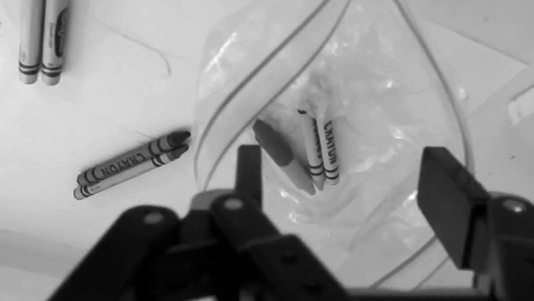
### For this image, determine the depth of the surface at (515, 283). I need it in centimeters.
9.2

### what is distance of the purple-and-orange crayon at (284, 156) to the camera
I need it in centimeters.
27.4

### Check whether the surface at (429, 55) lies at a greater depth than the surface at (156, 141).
no

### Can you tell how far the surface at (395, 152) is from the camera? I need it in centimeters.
27.6

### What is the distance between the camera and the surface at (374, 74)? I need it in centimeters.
23.2

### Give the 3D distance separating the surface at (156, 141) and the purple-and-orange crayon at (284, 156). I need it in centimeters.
7.0

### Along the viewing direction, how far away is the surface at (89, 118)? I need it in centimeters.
26.4

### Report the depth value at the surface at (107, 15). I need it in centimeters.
21.1

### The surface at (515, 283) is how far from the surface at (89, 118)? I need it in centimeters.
22.4

